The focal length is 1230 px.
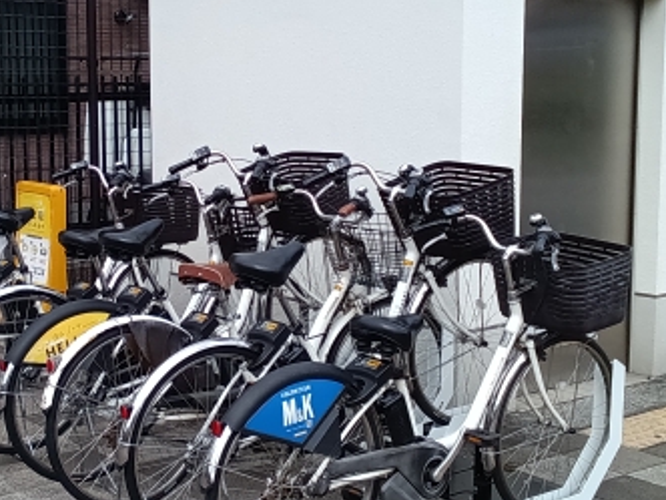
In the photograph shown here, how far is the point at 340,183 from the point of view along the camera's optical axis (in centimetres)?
555

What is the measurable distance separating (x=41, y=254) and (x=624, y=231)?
130 inches

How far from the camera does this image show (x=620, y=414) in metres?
5.07

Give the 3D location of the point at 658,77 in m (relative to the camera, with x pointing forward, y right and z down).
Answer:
(6.87, 1.74, -0.93)

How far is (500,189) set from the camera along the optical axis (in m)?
5.36

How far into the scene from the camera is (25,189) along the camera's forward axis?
24.2ft

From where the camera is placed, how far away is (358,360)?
4523 millimetres

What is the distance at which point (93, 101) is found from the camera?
29.0 feet

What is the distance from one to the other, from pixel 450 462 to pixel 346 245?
3.49 ft

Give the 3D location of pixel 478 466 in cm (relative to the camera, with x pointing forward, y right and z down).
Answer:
(491, 56, 84)

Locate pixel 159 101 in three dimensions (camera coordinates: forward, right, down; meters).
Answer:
(7.74, -1.10, -0.94)

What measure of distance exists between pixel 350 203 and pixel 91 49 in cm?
415

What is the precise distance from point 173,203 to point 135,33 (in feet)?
24.8

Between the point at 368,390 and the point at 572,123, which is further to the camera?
the point at 572,123

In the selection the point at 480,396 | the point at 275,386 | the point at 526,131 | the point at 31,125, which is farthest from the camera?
the point at 31,125

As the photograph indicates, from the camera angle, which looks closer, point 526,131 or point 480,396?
point 480,396

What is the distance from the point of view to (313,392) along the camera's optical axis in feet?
13.3

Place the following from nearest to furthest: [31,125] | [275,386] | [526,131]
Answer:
1. [275,386]
2. [526,131]
3. [31,125]

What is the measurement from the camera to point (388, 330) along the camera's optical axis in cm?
430

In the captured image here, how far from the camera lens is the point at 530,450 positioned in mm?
5530

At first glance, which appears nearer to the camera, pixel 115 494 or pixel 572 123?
pixel 115 494

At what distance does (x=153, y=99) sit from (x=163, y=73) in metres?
0.22

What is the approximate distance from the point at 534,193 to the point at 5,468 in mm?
3051
